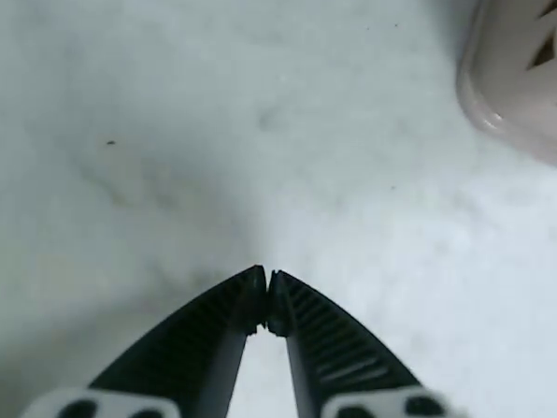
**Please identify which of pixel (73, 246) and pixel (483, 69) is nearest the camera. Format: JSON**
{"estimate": "pixel (73, 246)"}

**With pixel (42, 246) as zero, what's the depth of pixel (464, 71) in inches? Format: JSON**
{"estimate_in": 1.2}

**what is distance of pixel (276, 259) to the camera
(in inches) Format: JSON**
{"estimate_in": 6.6}

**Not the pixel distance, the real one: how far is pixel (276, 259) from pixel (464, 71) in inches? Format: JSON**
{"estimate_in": 4.4}

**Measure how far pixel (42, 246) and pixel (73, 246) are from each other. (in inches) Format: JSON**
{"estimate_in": 0.4}

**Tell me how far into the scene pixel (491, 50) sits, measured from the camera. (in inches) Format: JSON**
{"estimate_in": 6.8}

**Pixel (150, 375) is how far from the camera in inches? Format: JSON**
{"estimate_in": 3.4}

